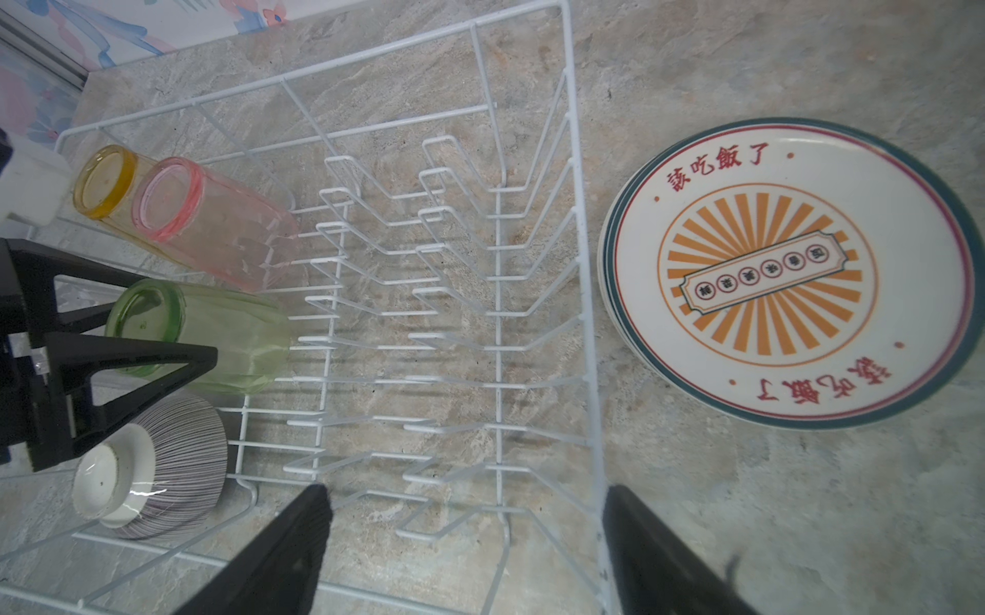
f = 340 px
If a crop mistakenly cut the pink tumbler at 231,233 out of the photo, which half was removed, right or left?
left
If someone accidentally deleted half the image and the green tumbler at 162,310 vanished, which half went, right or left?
left
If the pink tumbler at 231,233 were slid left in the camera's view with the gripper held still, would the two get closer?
no
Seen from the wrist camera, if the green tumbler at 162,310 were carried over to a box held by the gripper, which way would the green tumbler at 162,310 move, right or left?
right
